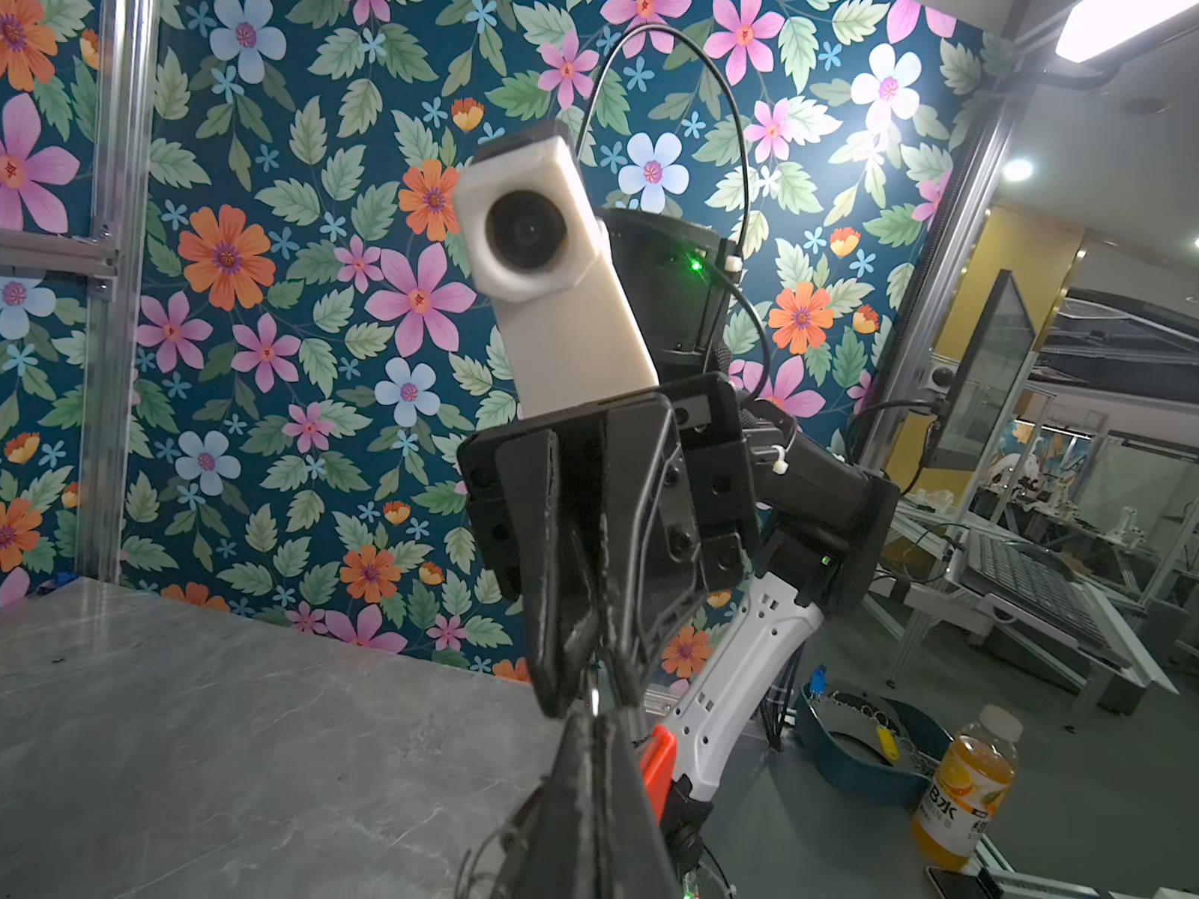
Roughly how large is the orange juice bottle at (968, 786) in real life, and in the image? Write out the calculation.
Real span ≈ 20.4 cm
Endpoints: (931, 861), (1006, 712)
Span in pixels = √((1006 − 931)² + (861 − 712)²) = 167 px
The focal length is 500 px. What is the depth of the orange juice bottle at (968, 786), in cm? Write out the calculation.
Distance = focal length × real span ÷ span in pixels = 500 × 20.4 ÷ 167 = 61.1 cm
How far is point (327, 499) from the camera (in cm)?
73.2
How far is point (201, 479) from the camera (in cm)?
71.8
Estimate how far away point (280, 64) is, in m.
0.604
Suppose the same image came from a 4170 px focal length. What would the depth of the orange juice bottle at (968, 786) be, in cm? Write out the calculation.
Distance = focal length × real span ÷ span in pixels = 4170 × 20.4 ÷ 167 = 509.4 cm
